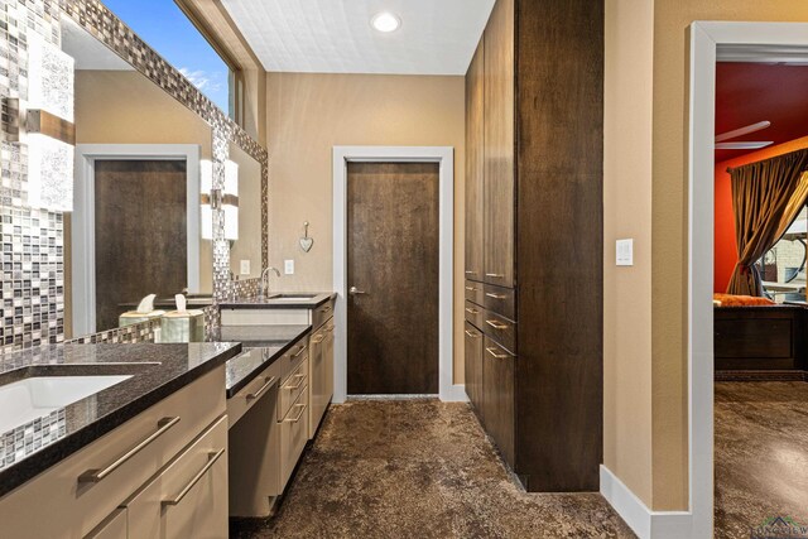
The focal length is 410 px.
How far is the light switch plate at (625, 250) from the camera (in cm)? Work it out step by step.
Edges: (624, 238), (624, 266)
Physical span ≈ 12.1 cm
Apparent span = 266 - 238 = 28 px
Distance from the camera = focal length · physical span / apparent span = 410 · 12.1 / 28 = 177.2 cm
